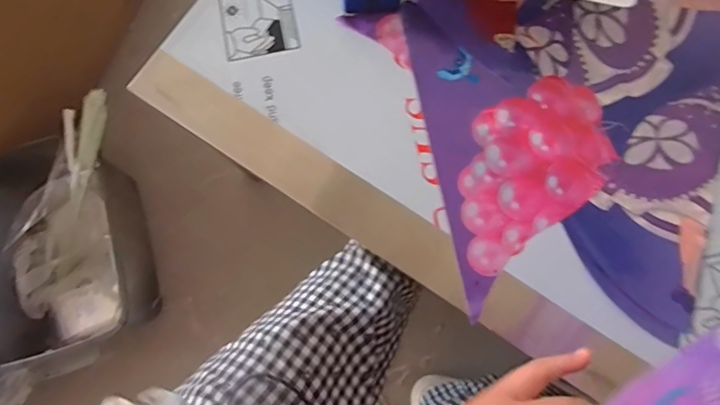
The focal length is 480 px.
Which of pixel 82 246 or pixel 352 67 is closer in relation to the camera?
pixel 352 67

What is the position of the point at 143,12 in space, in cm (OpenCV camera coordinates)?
(-50.6, -44.6, 109.7)

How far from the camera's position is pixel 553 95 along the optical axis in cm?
56.5

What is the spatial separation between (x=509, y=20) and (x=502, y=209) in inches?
9.31

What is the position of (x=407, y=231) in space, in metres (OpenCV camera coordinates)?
(0.080, 0.048, 0.816)

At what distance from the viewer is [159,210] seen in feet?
3.375

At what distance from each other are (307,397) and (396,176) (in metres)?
0.362

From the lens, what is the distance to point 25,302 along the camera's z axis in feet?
2.947

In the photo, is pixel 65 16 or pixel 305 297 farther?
pixel 65 16

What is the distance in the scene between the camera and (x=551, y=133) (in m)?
0.556

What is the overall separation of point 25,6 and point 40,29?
1.62 inches

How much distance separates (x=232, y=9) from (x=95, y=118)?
1.175 feet

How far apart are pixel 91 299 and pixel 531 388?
35.49 inches

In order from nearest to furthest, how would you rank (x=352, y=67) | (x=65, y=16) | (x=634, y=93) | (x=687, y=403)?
(x=687, y=403), (x=634, y=93), (x=352, y=67), (x=65, y=16)

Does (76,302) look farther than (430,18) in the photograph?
Yes

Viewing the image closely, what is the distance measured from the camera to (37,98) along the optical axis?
85.1 cm

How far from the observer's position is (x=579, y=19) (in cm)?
58.2

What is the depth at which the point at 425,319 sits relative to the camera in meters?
0.959

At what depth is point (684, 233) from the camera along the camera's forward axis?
0.531 metres

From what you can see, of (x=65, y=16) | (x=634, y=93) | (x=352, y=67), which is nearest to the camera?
(x=634, y=93)

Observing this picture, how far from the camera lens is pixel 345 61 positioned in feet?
2.075

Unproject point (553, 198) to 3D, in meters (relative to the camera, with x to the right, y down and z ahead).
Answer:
(0.218, -0.006, 0.541)

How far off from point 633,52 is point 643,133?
0.104 m
